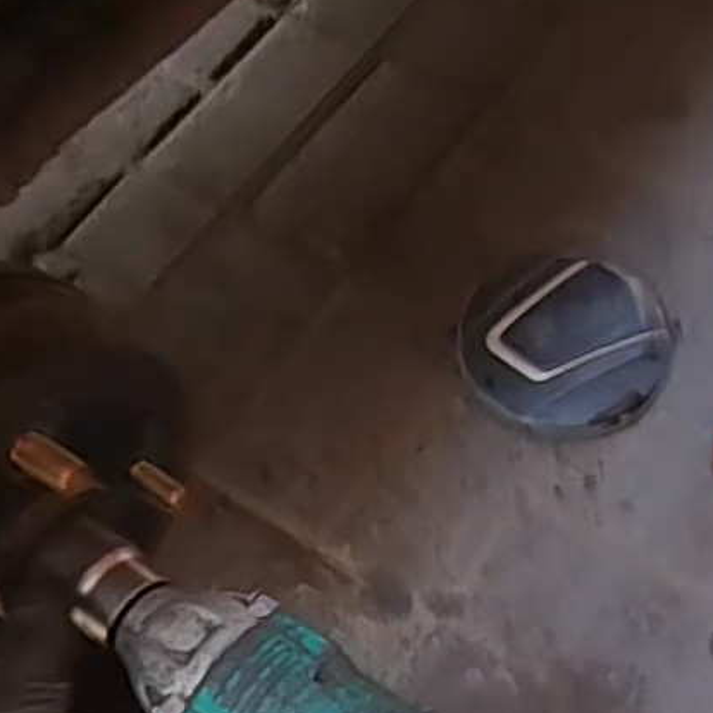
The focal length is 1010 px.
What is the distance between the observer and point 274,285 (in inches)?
30.52

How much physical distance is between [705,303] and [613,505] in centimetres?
17.9

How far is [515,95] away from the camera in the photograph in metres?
0.863

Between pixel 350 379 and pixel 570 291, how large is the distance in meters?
0.171

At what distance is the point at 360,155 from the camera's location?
838 millimetres

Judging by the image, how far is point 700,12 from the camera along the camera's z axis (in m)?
0.912

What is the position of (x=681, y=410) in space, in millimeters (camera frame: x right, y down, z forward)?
(229, 38, 701)

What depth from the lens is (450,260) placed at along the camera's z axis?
787 millimetres

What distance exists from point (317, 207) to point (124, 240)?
0.482ft

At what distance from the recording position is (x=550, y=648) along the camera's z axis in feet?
1.989

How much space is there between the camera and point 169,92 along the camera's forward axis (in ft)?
2.919

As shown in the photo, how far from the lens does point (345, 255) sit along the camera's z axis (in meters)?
0.787

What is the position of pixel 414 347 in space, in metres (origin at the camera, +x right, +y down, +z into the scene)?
(0.044, -0.004, 0.764)

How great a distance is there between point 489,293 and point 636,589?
0.754 ft

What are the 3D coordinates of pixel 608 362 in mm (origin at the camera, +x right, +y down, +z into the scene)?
(173, 5, 690)

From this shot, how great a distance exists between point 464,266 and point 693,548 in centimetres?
27.7

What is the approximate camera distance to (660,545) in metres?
0.642

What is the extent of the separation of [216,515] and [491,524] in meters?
0.184
